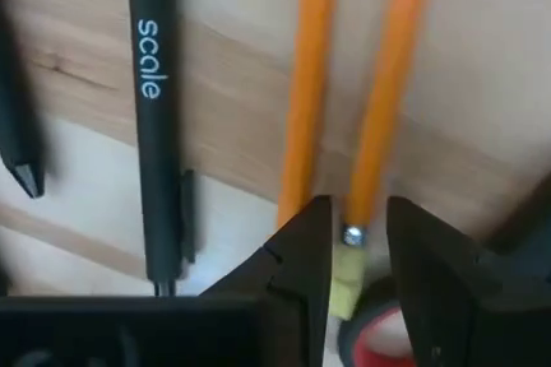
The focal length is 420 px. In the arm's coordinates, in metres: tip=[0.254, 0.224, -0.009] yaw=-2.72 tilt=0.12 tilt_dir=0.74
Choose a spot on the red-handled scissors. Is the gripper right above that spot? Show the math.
Red-handled scissors: pixel (376, 340)
Going straight down, the gripper lands at: (359, 210)
Error right in the image: about 0.008 m
Error up in the image: about -0.051 m
Image right, in the arm's axes = (cos(yaw), sin(yaw)) = (cos(-2.72), sin(-2.72)) = (-0.912, -0.409)
Image up, in the arm's axes = (-sin(yaw), cos(yaw)) = (0.409, -0.912)
Move = error right * image right + error up * image up = 0.008 * (-0.912, -0.409) + (-0.051) * (0.409, -0.912) = (-0.028, 0.043) m
Target = tip + move = (0.254, 0.224) + (-0.028, 0.043) = (0.226, 0.267) m
Length of the move = sqrt((-0.028)^2 + 0.043^2) = 0.051 m
Lined up (within 0.02 m)? 0.051 >= 0.02, so no
